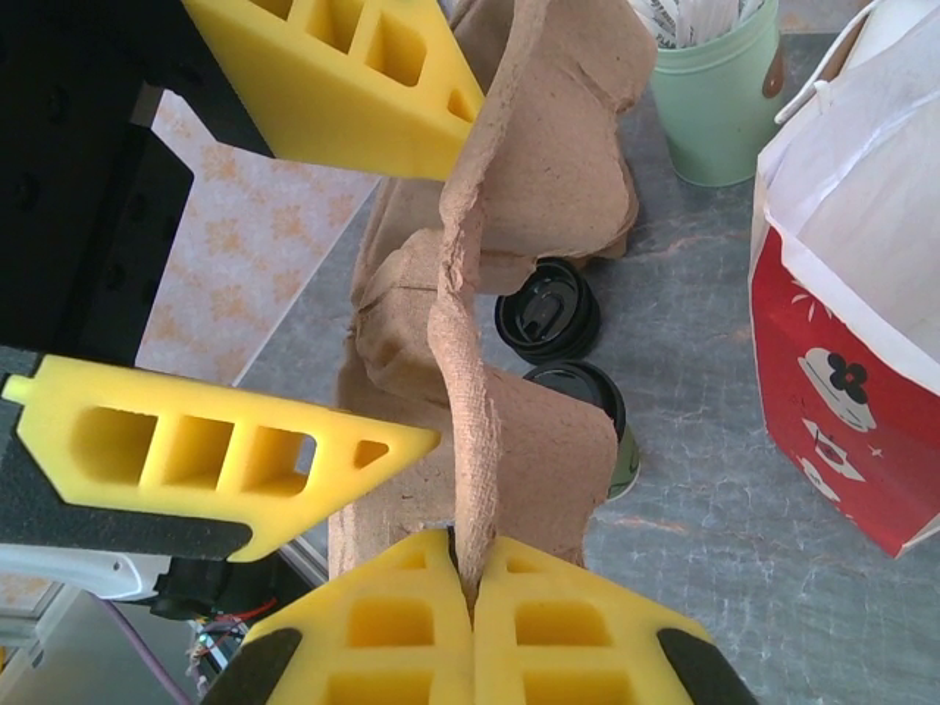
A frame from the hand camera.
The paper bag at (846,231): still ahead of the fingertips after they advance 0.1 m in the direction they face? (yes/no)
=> Yes
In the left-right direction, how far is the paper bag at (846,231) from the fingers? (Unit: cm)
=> Roughly 19.2 cm right.
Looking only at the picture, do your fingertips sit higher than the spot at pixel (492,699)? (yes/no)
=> Yes.
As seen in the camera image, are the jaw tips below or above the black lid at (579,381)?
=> In the camera image, the jaw tips are below the black lid at (579,381).
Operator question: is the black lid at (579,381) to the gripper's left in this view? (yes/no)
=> No
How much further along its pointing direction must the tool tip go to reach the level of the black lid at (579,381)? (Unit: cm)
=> Around 26.8 cm forward.
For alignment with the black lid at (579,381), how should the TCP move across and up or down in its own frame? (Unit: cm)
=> Go 6.9 cm right and 11.6 cm down.
